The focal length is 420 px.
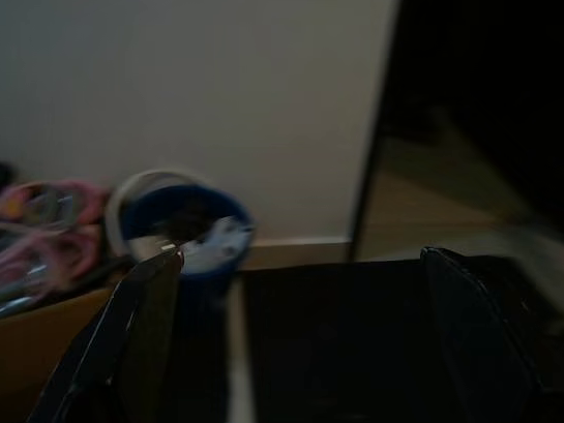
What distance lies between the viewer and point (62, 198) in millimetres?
844

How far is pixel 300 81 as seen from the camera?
2.952 feet

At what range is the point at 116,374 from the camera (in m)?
0.07

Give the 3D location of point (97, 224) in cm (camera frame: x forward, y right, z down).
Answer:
(85.6, -37.8, 2.7)

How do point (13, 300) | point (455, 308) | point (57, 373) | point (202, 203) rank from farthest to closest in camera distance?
point (202, 203) → point (13, 300) → point (455, 308) → point (57, 373)

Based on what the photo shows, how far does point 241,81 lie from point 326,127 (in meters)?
0.23

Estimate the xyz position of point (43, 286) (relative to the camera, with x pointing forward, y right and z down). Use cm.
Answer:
(72.0, -41.1, 13.0)

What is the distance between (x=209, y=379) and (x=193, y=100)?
0.62 meters

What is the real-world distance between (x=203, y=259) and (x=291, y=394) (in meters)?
0.36

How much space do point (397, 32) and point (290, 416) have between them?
83.5 centimetres

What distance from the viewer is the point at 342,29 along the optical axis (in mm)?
849

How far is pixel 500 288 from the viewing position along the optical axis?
8.8 cm

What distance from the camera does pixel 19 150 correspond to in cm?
91.6

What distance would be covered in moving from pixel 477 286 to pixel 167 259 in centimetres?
7.0

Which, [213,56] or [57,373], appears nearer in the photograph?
[57,373]

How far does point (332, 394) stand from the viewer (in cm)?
95.0

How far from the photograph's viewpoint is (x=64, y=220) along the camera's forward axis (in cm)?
80.5

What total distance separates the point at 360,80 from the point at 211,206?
1.457 feet

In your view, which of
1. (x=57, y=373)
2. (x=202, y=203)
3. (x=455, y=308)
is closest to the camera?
(x=57, y=373)

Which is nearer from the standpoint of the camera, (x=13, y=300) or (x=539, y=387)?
(x=539, y=387)

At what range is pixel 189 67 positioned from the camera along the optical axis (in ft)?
2.78

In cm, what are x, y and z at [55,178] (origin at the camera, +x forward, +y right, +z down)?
(97.0, -53.0, -7.8)
